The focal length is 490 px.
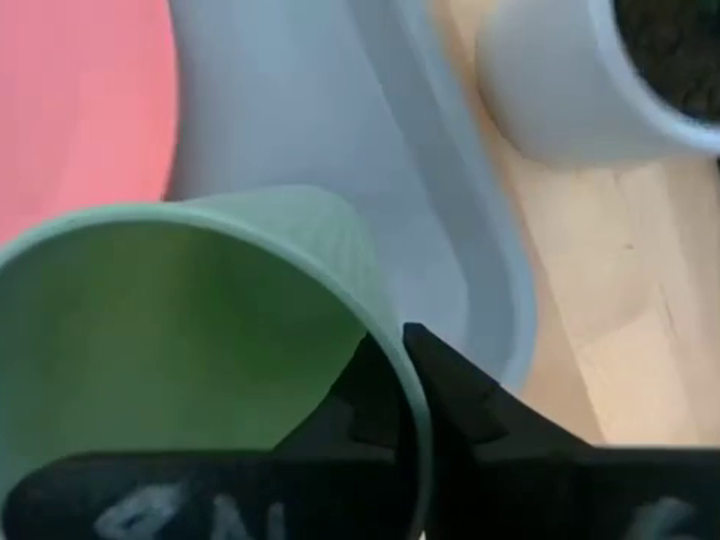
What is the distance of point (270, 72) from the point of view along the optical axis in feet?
0.596

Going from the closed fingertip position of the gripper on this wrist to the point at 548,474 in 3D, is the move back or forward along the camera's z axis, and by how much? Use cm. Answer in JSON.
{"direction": "back", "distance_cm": 6.5}

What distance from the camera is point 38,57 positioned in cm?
16.4

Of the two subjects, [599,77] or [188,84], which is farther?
[188,84]

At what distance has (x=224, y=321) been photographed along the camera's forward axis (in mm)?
151

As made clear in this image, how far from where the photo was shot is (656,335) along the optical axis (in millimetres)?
231

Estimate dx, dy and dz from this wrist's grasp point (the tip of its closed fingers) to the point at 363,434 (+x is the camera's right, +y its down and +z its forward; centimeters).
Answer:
(-0.8, 0.2, -4.8)

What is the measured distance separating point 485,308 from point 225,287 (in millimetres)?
104

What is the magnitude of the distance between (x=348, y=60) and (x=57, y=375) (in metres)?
0.147

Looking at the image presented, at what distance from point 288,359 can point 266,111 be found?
0.306ft

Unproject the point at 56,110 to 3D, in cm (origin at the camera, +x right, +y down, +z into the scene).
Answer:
(-10.6, -5.6, 16.6)

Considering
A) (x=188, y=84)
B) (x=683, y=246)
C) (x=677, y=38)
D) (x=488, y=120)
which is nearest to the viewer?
(x=677, y=38)

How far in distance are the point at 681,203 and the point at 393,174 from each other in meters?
0.139

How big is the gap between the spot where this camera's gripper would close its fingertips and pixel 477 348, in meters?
0.103

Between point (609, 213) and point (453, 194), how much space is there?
8.3 centimetres

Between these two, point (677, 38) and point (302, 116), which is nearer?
point (677, 38)

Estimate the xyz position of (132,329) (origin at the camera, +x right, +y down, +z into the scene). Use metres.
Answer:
(-0.055, 0.014, 0.115)

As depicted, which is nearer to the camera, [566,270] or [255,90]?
[255,90]

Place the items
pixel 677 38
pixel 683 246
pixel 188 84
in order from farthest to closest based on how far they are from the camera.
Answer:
pixel 683 246 > pixel 188 84 > pixel 677 38

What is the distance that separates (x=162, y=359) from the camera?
0.405 feet

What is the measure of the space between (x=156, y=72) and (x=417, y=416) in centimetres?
14.3

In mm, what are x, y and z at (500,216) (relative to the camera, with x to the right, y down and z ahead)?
(52, -20, 182)

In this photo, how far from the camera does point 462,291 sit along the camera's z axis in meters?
0.203

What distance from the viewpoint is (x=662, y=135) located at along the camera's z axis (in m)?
0.145

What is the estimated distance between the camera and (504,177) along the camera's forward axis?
0.207 m

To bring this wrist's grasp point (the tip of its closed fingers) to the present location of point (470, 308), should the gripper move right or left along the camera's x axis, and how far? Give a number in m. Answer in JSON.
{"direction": "right", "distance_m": 0.037}

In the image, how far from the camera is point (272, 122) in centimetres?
18.4
